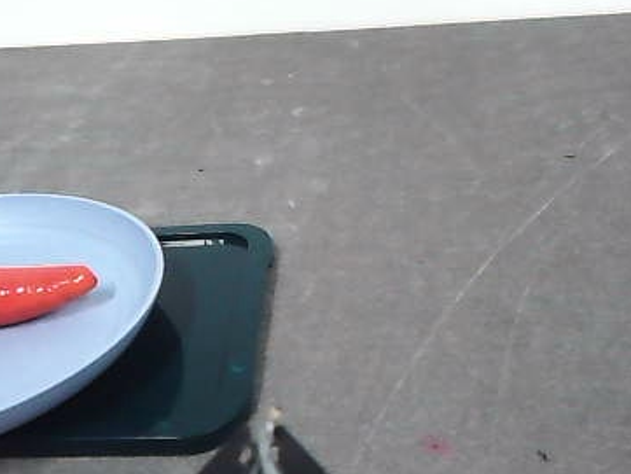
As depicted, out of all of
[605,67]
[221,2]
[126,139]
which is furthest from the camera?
[221,2]

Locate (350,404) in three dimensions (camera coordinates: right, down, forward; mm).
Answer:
(14, 67, 311)

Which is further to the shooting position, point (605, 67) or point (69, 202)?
point (605, 67)

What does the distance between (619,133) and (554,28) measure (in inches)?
9.01

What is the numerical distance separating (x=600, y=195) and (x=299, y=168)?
0.17 metres

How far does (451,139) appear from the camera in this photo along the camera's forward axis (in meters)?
0.53

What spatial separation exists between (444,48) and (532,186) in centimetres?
25.7

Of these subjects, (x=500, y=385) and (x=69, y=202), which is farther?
(x=69, y=202)

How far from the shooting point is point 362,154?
51.4 centimetres

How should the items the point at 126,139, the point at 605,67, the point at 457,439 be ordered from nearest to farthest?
the point at 457,439
the point at 126,139
the point at 605,67

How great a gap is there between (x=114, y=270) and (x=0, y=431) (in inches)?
4.39

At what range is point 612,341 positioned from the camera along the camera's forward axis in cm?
33.8

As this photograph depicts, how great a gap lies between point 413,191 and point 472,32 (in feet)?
1.00

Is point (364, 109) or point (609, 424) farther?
point (364, 109)

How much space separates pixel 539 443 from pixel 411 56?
441mm

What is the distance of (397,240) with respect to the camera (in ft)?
1.37

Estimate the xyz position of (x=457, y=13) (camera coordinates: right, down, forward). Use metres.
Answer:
(0.127, -0.201, 0.742)

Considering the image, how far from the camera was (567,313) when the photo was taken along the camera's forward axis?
0.35 m

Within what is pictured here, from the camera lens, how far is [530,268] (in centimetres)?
38.9

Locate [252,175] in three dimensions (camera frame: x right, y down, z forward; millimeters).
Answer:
(-39, -38, 495)

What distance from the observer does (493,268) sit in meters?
0.39

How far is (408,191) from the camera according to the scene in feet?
1.52

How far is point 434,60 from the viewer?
0.66 metres
